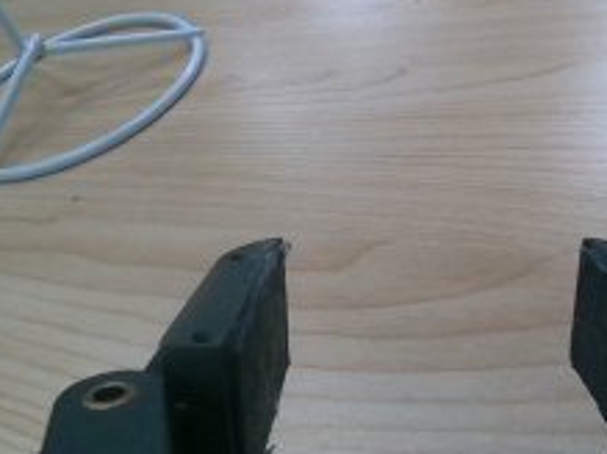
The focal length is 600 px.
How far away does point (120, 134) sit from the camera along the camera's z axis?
0.896 feet

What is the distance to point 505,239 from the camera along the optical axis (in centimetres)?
17.3

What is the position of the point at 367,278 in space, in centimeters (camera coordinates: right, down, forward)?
(1.9, 1.5, 17.9)

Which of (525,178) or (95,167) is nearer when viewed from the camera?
(525,178)

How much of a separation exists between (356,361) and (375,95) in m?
0.12

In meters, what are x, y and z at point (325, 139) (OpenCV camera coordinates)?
(0.009, -0.033, 0.234)

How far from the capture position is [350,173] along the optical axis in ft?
0.71

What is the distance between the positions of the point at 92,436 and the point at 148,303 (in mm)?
139

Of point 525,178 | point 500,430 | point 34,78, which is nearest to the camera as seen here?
point 500,430

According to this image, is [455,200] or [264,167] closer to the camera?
[455,200]

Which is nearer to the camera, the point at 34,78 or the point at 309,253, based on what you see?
the point at 309,253

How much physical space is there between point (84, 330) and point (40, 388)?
21 mm

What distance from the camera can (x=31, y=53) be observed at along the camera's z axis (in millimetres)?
299

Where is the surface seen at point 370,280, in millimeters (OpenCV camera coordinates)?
(20, 16, 178)

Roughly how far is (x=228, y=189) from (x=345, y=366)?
0.09 metres

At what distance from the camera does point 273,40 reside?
0.994ft

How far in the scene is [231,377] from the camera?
7.2 centimetres

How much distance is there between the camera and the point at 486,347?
15.0 cm

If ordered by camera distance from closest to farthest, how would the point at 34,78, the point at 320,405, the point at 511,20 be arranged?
the point at 320,405 < the point at 511,20 < the point at 34,78

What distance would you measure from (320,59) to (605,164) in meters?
0.14

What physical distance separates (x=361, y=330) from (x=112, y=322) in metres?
0.08

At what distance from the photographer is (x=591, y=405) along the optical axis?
0.429 feet

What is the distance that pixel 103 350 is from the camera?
0.630 feet
